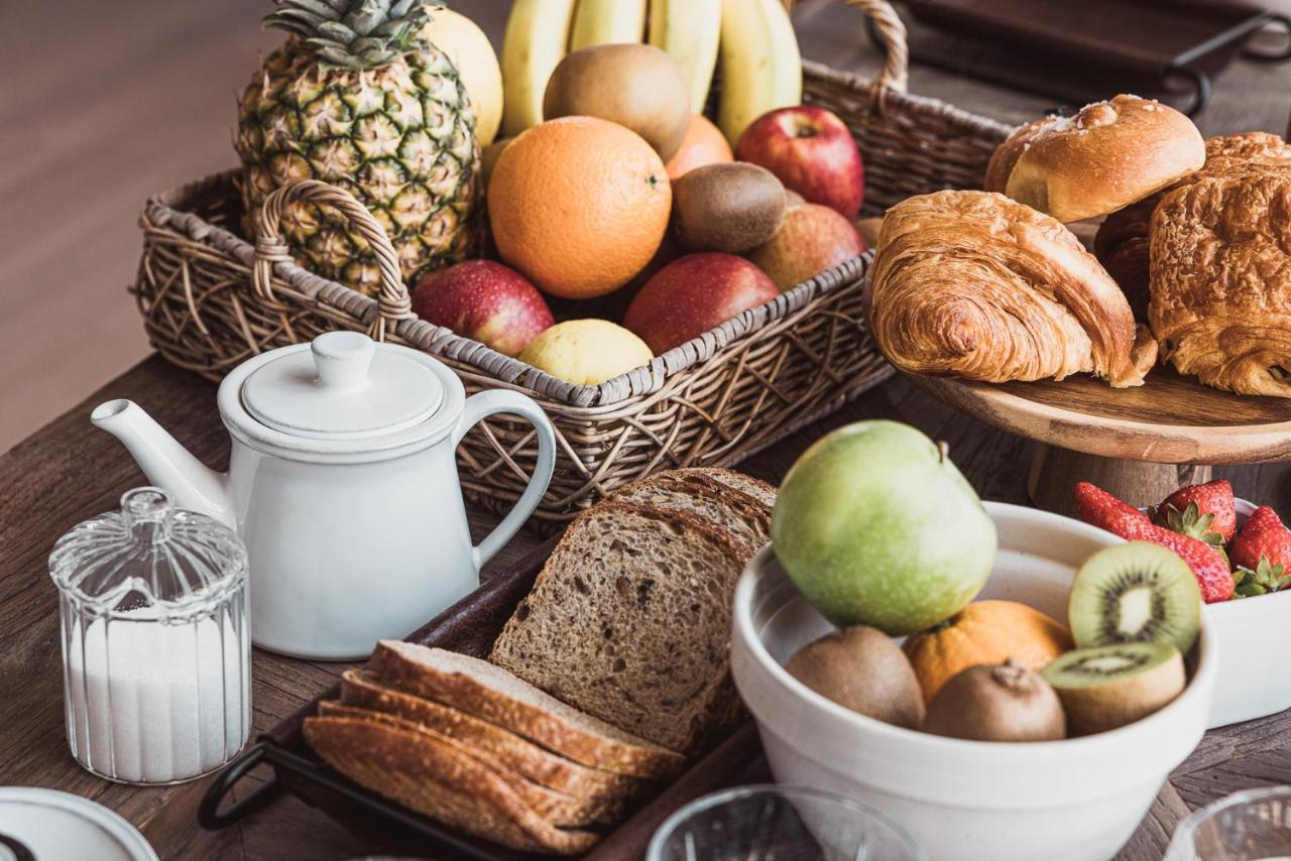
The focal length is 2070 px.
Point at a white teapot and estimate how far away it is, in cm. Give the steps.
Position in the image: (342, 487)
Opposite edges: (91, 417), (512, 533)
Span in pixels = sqrt((512 - 91)^2 + (533 - 417)^2) = 437 px
Physical span: about 18.7 cm
Depth = focal length * physical span / span in pixels = 2070 * 18.7 / 437 = 88.6 cm
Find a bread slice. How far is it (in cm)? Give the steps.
Position in the image: (519, 708)
Opposite edges: (377, 650), (677, 769)
Span in pixels = sqrt((677 - 377)^2 + (769 - 650)^2) = 323 px
Physical span: about 12.1 cm
Depth = focal length * physical span / span in pixels = 2070 * 12.1 / 323 = 77.5 cm
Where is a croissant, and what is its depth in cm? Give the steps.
Position in the image: (996, 294)
Opposite edges: (875, 253), (1154, 349)
Span in pixels = sqrt((1154 - 875)^2 + (349 - 253)^2) = 295 px
Physical span: about 14.0 cm
Depth = focal length * physical span / span in pixels = 2070 * 14.0 / 295 = 98.2 cm
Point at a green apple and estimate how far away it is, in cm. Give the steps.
Position in the image: (882, 529)
Opposite edges: (789, 470), (977, 592)
Span in pixels = sqrt((977 - 789)^2 + (592 - 470)^2) = 224 px
Physical span: about 8.2 cm
Depth = focal length * physical span / span in pixels = 2070 * 8.2 / 224 = 75.8 cm
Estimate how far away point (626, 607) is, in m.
0.879
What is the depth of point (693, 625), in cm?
86.6
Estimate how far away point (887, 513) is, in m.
0.749
